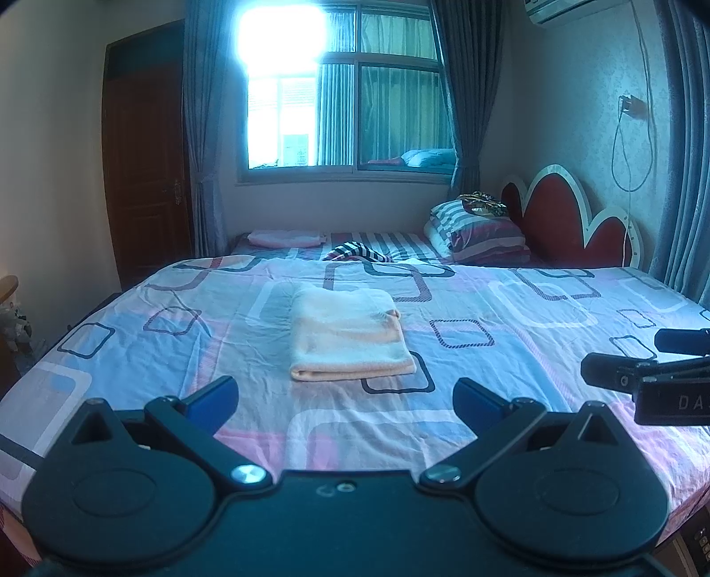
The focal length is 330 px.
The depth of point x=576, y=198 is 1.4 metres.
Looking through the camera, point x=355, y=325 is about 0.5 metres away.
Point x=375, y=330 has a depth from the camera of 0.5 metres.
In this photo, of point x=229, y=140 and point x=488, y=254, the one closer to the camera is point x=488, y=254.
